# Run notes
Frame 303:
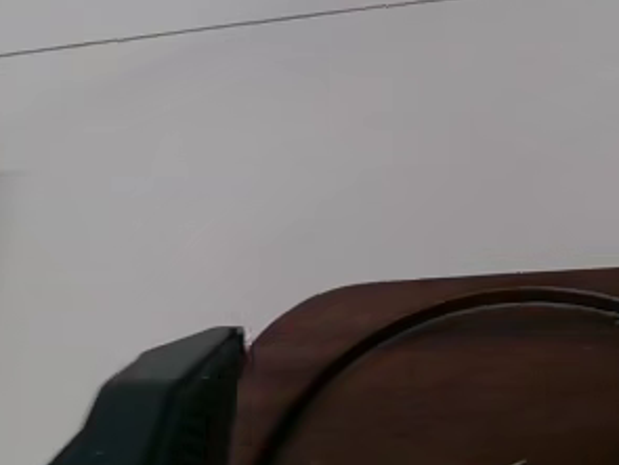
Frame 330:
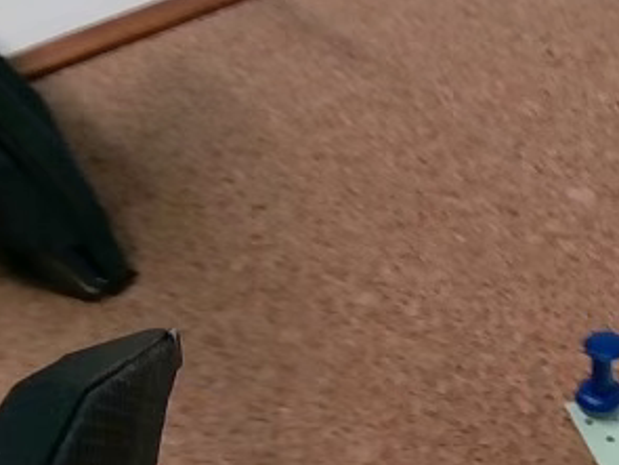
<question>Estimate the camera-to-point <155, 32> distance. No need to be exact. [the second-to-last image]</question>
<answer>9 inches.</answer>
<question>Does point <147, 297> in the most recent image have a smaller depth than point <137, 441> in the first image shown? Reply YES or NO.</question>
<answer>NO.</answer>
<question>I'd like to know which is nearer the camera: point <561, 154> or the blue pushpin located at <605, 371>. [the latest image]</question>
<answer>The blue pushpin located at <605, 371>.</answer>
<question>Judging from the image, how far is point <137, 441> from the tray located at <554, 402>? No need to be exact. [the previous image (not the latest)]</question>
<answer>3 inches.</answer>
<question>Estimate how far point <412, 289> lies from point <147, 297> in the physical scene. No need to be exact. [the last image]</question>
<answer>2 inches.</answer>
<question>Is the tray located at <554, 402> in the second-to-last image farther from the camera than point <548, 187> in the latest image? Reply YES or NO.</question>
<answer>NO.</answer>
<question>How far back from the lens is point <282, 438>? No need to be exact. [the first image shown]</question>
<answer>6 inches.</answer>
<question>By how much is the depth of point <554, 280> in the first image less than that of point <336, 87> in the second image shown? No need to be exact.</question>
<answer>3 inches.</answer>
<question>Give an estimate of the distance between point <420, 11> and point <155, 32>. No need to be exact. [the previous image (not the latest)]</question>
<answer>3 inches.</answer>
